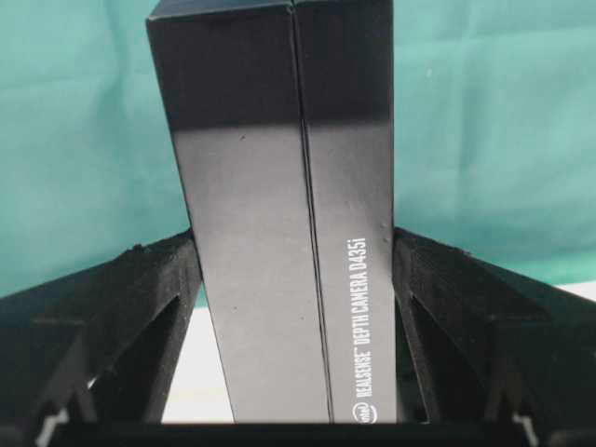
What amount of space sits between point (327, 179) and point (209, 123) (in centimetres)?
3.1

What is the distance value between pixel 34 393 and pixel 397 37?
40.0 cm

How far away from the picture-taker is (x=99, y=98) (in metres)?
0.447

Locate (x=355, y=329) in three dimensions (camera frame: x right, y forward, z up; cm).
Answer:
(1.9, 16.5, -3.1)

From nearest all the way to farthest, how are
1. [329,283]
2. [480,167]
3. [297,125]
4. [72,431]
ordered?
[72,431], [297,125], [329,283], [480,167]

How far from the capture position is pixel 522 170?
0.498 metres

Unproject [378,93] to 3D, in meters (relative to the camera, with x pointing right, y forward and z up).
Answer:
(0.020, 0.132, 0.028)

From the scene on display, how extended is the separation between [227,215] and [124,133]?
1.121ft

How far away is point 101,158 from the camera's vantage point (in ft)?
1.552

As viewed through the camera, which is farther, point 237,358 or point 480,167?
point 480,167

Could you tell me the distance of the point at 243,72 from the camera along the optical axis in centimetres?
12.9

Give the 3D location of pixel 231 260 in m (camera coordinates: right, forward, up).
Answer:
(-0.015, 0.154, -0.011)

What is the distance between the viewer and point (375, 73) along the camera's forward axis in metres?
0.129

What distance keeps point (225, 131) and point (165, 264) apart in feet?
0.108

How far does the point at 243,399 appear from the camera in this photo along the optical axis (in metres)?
0.179

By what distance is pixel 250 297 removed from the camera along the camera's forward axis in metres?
0.160

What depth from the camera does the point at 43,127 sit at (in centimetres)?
45.6

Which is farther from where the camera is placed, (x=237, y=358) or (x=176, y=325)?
(x=237, y=358)

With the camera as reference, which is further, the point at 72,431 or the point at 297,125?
the point at 297,125

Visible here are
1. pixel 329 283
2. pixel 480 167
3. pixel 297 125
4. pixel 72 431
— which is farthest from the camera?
pixel 480 167

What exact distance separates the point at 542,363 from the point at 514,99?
419 mm

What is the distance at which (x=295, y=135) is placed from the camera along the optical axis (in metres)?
0.137

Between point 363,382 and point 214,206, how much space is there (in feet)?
0.232
